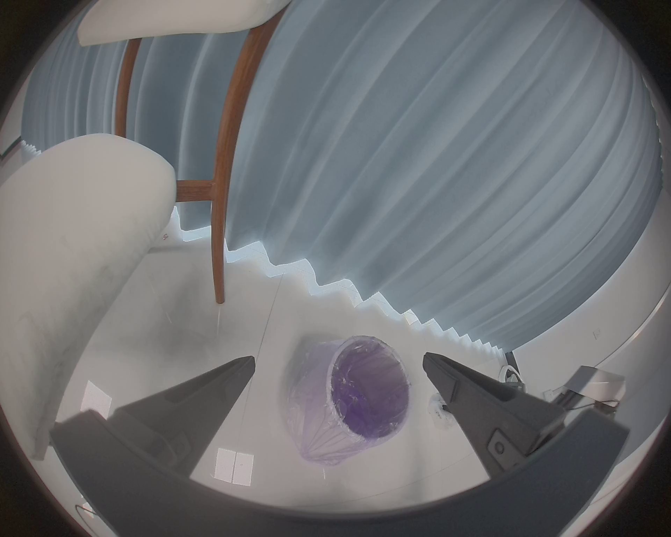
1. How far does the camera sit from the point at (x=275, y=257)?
The depth is 0.627 m.
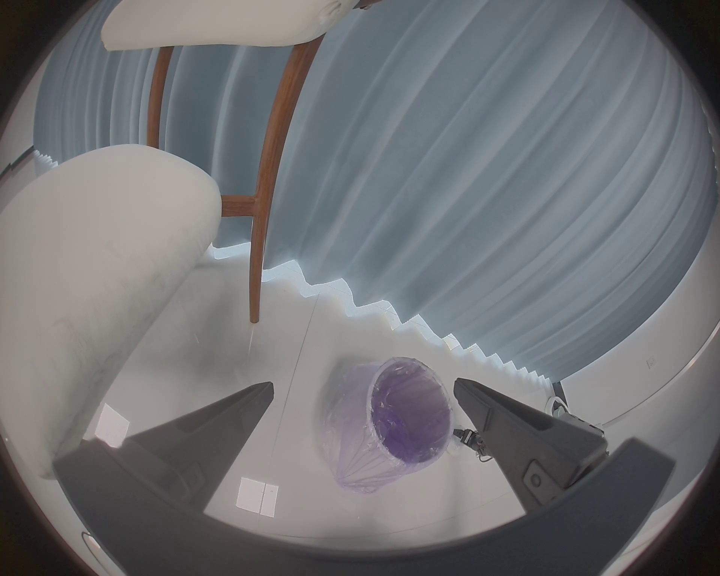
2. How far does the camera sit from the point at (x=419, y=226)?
The depth is 0.491 m.
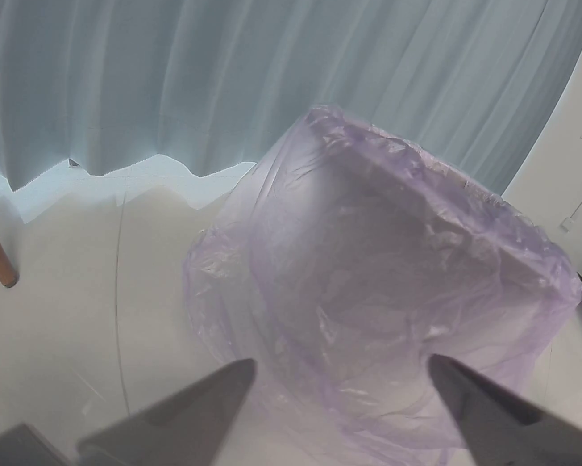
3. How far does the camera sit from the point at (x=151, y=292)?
The depth is 0.273 m.
